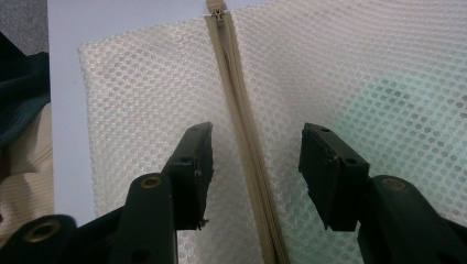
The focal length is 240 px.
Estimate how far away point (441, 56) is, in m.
0.132
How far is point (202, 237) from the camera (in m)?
0.098
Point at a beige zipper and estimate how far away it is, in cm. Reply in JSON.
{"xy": [219, 21], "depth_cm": 14.4}
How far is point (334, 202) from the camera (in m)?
0.073
